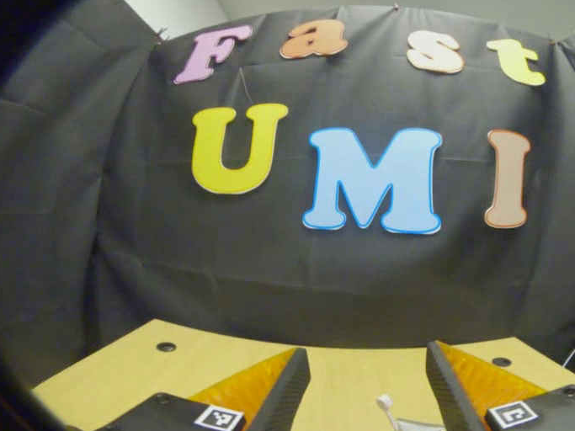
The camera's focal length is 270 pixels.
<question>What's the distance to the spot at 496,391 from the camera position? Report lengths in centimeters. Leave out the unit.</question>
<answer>5.3</answer>
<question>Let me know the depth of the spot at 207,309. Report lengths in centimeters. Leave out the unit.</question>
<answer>71.1</answer>
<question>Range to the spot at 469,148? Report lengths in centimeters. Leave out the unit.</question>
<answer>52.6</answer>
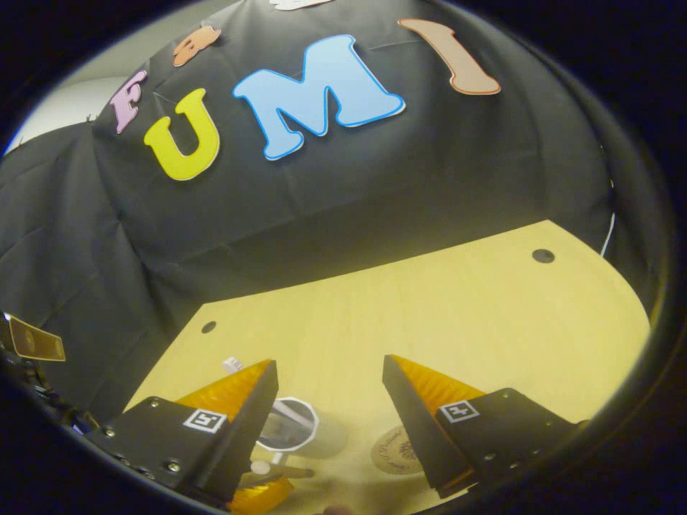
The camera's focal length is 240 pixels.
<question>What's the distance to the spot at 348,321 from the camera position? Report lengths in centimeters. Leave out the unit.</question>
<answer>40.4</answer>
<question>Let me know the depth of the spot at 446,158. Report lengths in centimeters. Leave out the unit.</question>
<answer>40.9</answer>
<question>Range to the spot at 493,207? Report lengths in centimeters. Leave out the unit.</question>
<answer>44.4</answer>
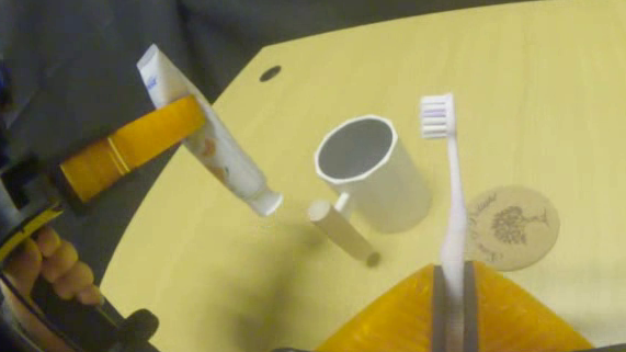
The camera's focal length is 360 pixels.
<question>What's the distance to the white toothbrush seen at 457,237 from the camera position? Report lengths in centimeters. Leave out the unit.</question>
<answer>14.1</answer>
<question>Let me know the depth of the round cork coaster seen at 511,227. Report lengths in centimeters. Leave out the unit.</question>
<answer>26.3</answer>
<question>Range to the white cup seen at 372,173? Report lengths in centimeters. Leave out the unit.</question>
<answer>26.0</answer>
